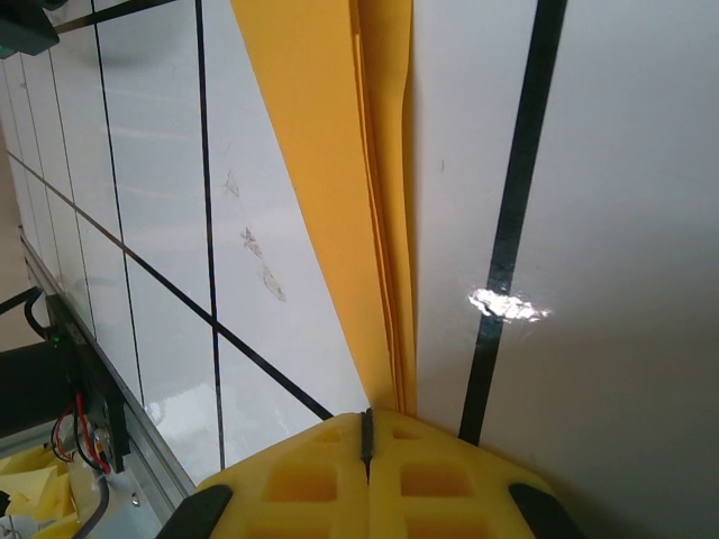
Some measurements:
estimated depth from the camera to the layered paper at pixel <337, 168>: 8.6 centimeters
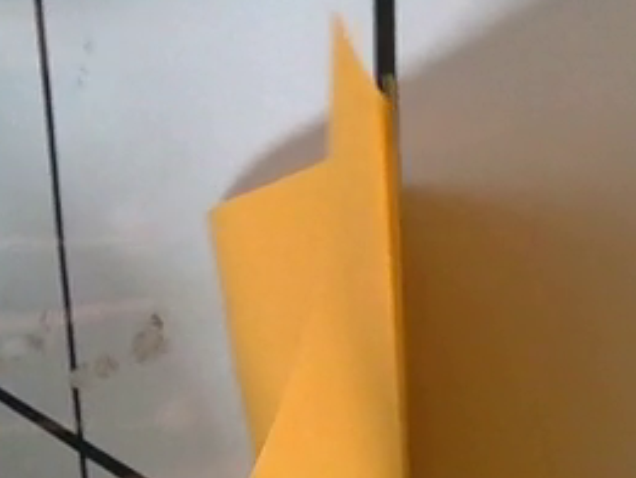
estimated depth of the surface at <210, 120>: 14.8 centimeters
